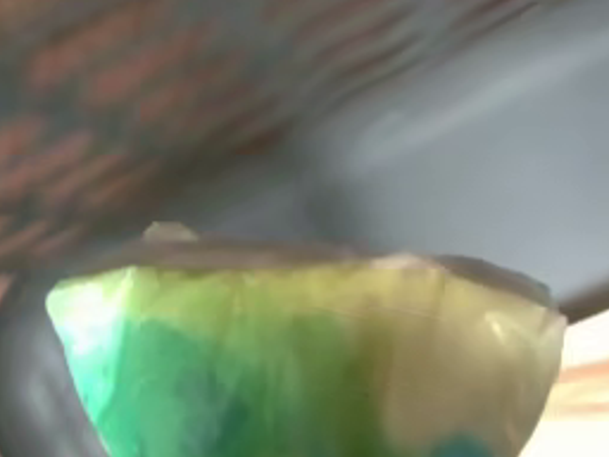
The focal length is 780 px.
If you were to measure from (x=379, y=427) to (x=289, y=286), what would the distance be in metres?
0.015

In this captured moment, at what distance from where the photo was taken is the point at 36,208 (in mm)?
191

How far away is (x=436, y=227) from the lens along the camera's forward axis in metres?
0.247

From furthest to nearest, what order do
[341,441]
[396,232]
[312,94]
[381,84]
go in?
[396,232] > [381,84] > [312,94] > [341,441]

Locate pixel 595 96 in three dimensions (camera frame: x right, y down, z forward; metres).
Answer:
(0.088, -0.040, 0.238)

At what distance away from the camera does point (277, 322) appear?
0.070 m

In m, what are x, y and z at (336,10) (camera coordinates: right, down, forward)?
(0.006, -0.041, 0.151)

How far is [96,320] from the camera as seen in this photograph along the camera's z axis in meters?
0.077

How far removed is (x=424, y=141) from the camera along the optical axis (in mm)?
245

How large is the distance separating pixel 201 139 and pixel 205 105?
0.077 ft

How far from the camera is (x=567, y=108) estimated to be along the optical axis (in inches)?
9.41

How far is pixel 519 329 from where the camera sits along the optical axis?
74 mm

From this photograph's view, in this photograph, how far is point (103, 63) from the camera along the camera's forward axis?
128 millimetres

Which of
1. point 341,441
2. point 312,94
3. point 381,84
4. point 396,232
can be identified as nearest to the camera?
point 341,441

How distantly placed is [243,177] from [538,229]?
0.307 feet

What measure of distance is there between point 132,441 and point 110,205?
0.500ft

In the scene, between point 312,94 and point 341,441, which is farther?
point 312,94

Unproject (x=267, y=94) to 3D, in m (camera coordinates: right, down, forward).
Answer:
(-0.009, -0.031, 0.185)

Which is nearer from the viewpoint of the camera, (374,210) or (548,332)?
(548,332)

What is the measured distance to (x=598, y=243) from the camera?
0.240 m

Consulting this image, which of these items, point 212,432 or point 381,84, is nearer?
point 212,432

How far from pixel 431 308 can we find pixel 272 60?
0.104 meters
